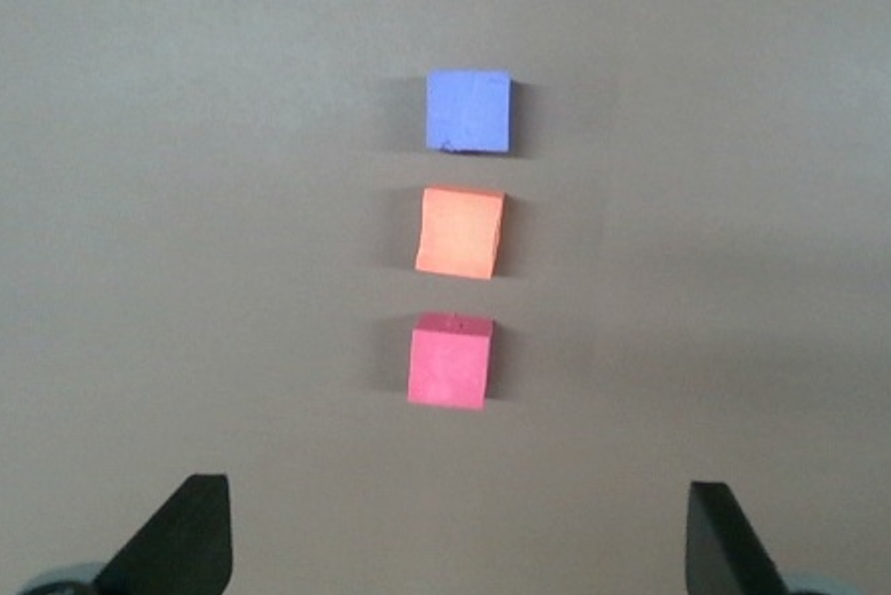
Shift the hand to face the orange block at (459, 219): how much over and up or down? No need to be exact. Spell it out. Three centimetres left, then four centimetres up.
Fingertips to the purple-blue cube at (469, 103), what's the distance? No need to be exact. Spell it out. Forty-five centimetres.
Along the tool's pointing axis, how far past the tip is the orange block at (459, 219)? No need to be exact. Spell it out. Forty-three centimetres.
